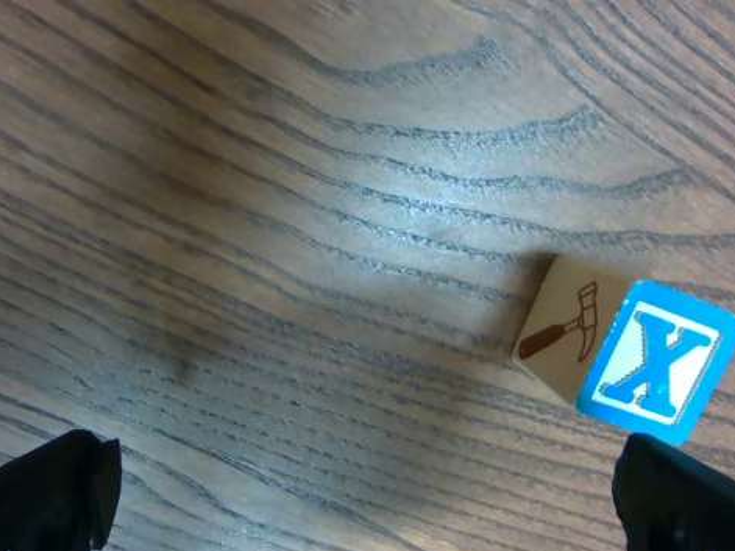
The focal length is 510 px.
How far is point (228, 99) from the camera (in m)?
0.11
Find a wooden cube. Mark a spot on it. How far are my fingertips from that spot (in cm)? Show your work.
Where the fingertips would meet: pixel (343, 461), depth ≈ 9.5 cm
Wooden cube: pixel (624, 342), depth ≈ 10.5 cm
Ahead = object depth - fingertip depth = 10.5 - 9.5 = 1.0 cm
Right of the fingertips ≈ 5.8 cm
Down from the fingertips ≈ -2.1 cm
Distance = √(ahead² + right² + down²) = √(1.0² + 5.8² + (-2.1)²) = 6.2 cm
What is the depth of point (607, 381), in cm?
10.6
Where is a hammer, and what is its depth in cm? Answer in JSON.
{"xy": [542, 341], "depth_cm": 12.4}
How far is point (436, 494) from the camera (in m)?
0.14
